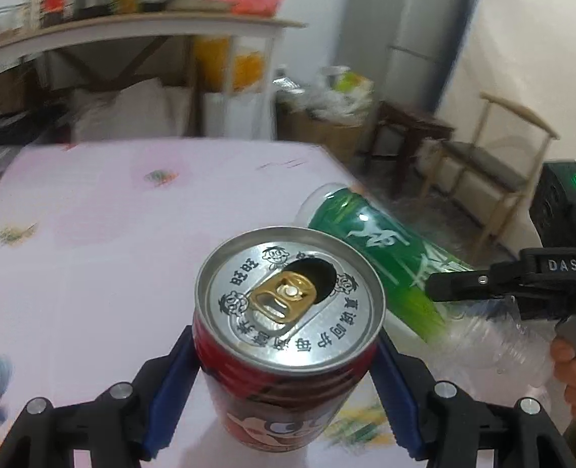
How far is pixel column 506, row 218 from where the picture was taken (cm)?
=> 128.1 centimeters.
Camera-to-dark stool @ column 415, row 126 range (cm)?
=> 131.7 centimeters.
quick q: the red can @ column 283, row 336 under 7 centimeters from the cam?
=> No.
